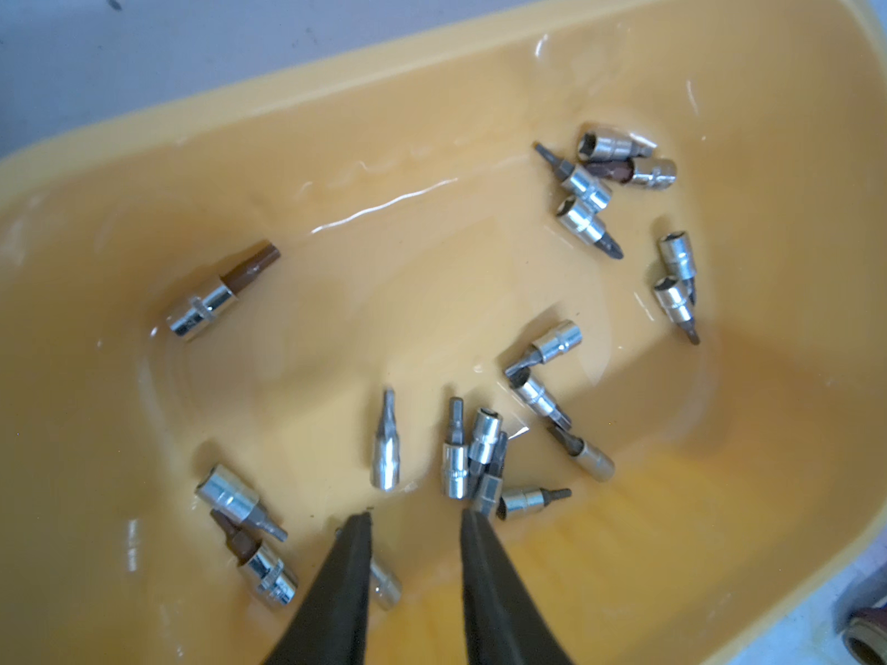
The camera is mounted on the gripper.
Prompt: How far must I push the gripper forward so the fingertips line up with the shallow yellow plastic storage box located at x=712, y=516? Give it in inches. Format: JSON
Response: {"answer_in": 1.2}

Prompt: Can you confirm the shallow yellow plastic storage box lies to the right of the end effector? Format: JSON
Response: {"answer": true}

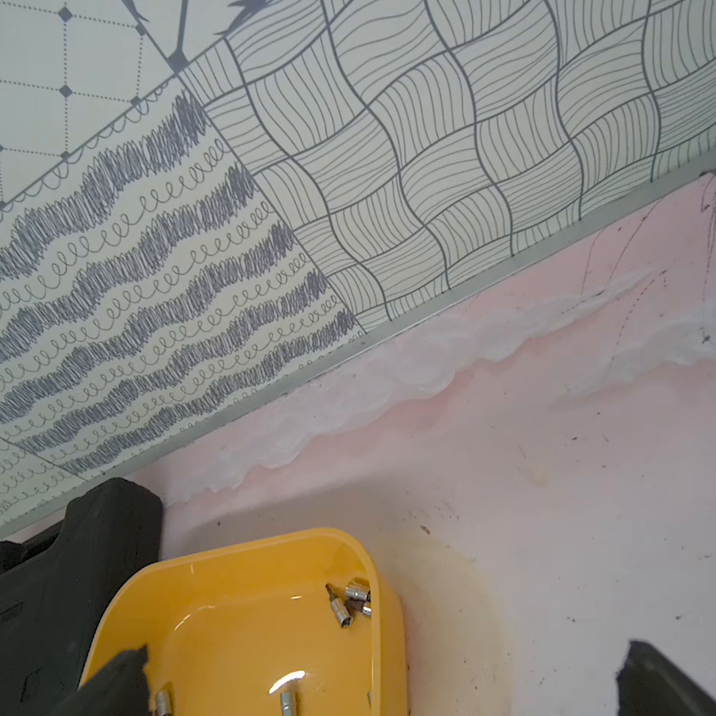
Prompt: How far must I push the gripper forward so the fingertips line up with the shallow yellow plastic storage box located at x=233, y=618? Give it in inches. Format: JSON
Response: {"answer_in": 8.6}

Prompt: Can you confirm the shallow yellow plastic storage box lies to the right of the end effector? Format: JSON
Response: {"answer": false}

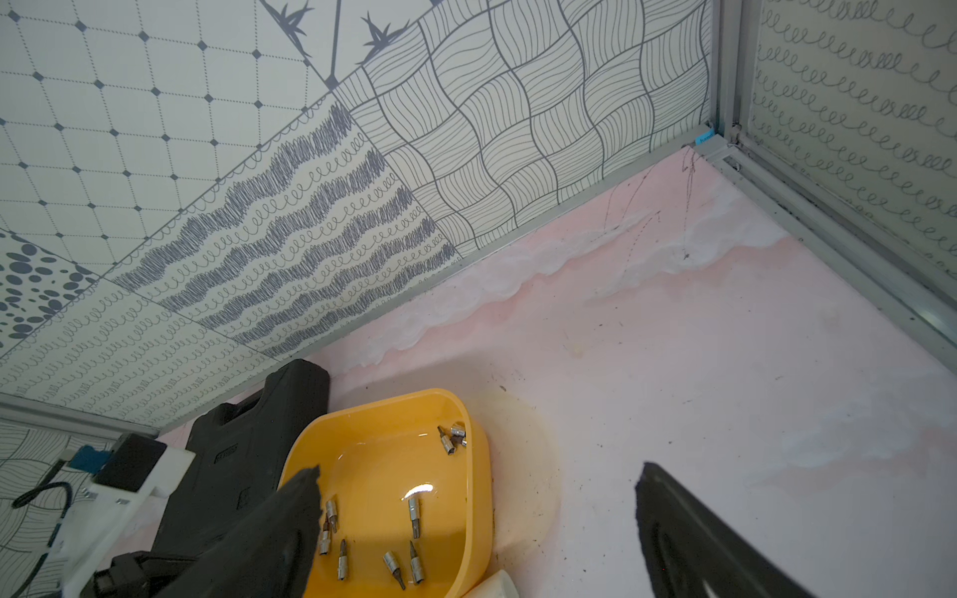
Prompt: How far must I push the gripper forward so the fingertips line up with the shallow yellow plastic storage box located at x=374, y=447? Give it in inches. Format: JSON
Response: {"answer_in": 8.8}

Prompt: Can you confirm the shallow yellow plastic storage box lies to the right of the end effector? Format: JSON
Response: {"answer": false}

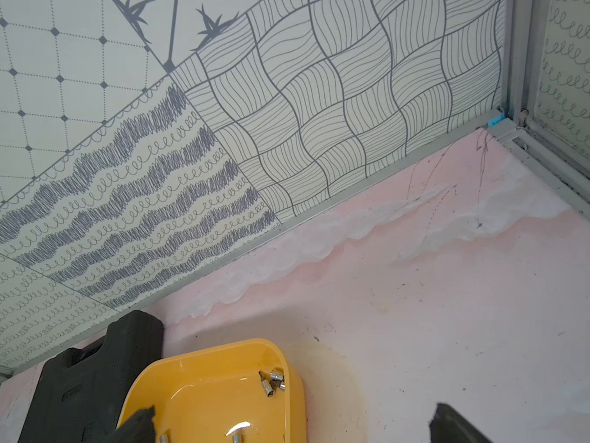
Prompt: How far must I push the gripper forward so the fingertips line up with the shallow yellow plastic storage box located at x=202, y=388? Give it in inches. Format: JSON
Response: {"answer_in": 8.8}

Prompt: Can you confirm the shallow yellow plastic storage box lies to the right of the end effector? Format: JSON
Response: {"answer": false}

